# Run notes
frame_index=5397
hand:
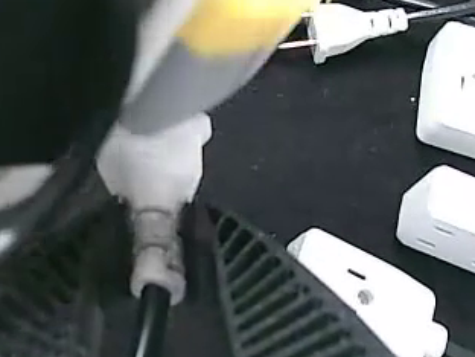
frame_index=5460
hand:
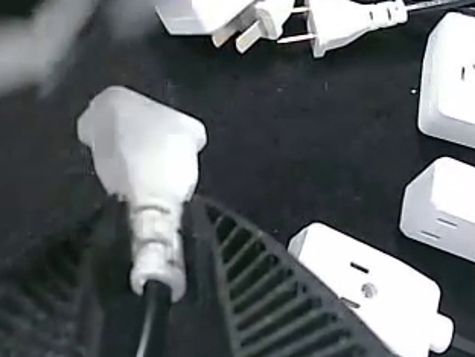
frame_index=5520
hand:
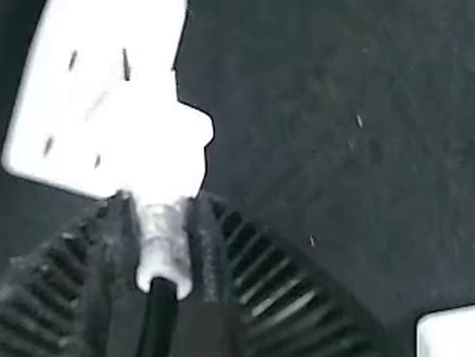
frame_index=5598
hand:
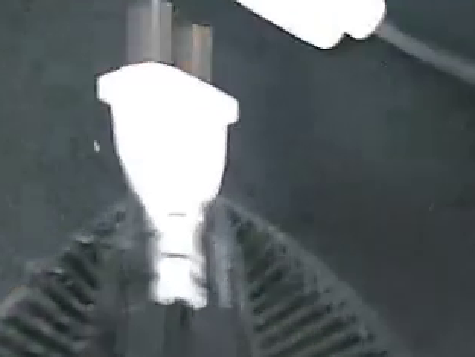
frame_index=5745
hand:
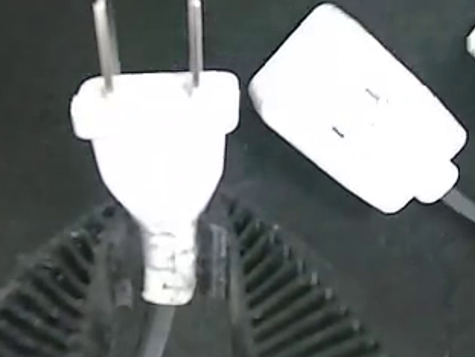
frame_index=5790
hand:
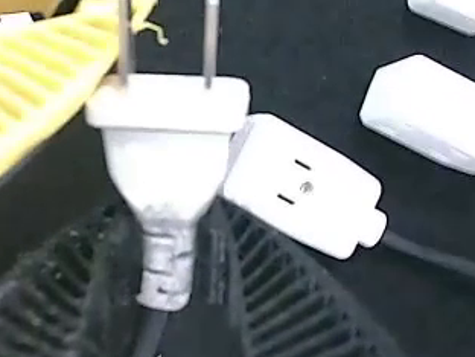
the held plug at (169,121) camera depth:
10.6 cm.
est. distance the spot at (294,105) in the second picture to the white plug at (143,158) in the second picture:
14.0 cm.
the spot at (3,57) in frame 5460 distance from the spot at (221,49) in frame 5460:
17.5 cm.
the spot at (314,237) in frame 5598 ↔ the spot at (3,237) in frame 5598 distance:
9.3 cm.
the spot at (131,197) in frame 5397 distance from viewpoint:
13.0 cm.
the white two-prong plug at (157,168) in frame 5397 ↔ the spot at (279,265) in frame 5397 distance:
3.2 cm.
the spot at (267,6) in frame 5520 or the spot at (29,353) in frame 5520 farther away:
The spot at (267,6) in frame 5520.
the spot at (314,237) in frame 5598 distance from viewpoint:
21.8 cm.
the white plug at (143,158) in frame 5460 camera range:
12.9 cm.
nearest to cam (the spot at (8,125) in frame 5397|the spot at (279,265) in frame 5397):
The spot at (8,125) in frame 5397.
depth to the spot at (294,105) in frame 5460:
26.2 cm.
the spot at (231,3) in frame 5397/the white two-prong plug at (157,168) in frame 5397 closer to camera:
The spot at (231,3) in frame 5397.
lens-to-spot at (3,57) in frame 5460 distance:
9.3 cm.
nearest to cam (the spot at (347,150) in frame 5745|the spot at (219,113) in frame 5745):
The spot at (219,113) in frame 5745.
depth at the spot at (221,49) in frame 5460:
26.3 cm.
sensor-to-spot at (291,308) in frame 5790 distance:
9.2 cm.
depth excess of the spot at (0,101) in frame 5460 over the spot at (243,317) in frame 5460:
13.7 cm.
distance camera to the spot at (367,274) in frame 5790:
24.3 cm.
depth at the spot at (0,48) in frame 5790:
9.5 cm.
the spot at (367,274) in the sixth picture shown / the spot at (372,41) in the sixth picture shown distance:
8.0 cm.
